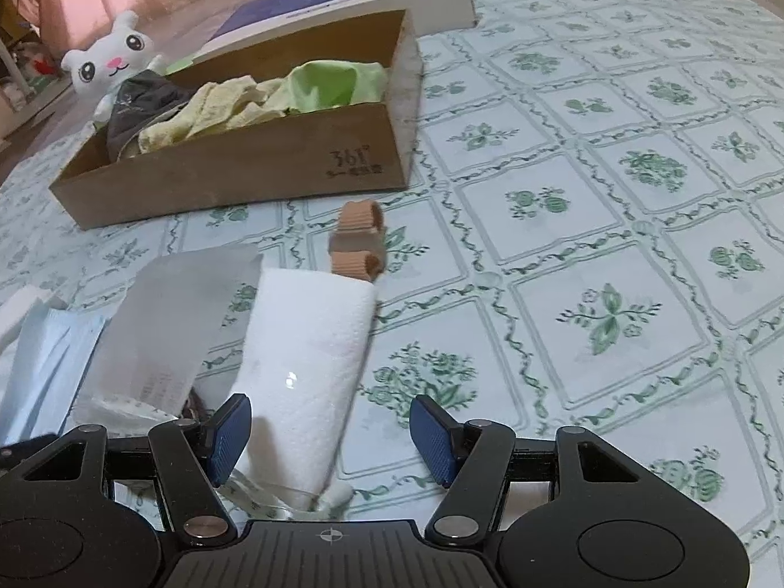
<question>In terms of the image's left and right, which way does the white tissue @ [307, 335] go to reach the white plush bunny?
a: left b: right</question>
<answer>a</answer>
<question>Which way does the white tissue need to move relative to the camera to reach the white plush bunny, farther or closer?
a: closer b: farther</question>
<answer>b</answer>
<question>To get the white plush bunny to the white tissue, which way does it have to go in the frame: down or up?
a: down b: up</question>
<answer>a</answer>
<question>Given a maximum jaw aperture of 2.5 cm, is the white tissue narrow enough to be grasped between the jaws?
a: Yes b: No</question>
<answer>b</answer>
